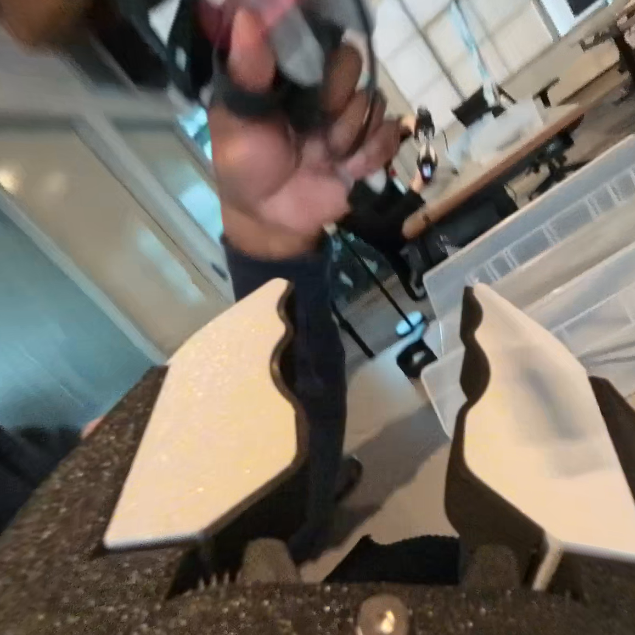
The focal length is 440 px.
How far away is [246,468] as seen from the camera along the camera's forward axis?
0.074 meters

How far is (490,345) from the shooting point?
0.096 m

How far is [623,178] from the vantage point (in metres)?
0.387

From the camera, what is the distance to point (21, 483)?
13.84 inches

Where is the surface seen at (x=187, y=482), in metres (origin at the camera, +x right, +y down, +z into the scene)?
(-0.019, 0.025, 0.072)

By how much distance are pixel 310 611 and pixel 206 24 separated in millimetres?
220

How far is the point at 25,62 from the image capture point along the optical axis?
3.045 meters

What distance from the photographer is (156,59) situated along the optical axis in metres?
3.942

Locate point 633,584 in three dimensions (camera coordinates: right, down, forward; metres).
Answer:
(0.042, 0.035, 0.053)

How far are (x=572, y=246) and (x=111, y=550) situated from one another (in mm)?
473

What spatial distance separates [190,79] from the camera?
223mm

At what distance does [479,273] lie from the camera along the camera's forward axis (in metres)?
0.460

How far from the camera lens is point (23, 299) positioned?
7.705 ft

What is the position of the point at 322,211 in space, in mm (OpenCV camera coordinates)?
(6, -64, 268)
